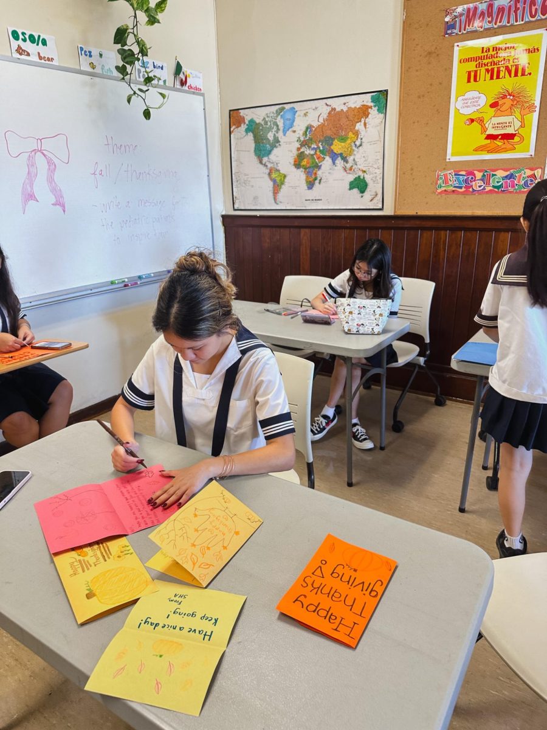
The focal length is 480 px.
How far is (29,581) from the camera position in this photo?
0.80 metres

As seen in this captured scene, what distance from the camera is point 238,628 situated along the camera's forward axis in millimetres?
705

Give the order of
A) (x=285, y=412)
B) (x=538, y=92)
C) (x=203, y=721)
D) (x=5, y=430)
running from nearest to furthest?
(x=203, y=721) → (x=285, y=412) → (x=5, y=430) → (x=538, y=92)

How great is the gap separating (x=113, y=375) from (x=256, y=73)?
241 cm

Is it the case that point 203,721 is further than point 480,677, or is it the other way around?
point 480,677

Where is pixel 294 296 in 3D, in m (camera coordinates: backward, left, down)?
(-3.19, -0.14, -0.46)

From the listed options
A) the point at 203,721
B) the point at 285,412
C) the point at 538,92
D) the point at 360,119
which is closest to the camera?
the point at 203,721

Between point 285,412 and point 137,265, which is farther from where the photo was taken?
point 137,265

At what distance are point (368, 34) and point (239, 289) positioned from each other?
2.00m

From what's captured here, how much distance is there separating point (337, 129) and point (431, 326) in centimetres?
148

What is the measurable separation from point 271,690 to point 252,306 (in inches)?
96.4

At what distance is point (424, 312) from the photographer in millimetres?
2850

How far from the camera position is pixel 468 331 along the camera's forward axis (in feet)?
10.2

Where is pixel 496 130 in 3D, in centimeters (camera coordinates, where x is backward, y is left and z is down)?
(-272, -127, -133)

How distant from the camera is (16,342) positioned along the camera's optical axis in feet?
6.78

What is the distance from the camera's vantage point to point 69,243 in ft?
9.13

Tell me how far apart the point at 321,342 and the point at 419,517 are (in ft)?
2.86

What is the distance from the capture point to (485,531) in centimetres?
196

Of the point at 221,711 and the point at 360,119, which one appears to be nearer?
the point at 221,711

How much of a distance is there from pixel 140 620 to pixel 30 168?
8.34ft

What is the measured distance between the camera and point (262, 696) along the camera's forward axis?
61 cm

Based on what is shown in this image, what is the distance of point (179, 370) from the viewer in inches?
50.7

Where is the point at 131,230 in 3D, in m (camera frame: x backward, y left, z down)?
(-3.14, 0.93, -0.89)
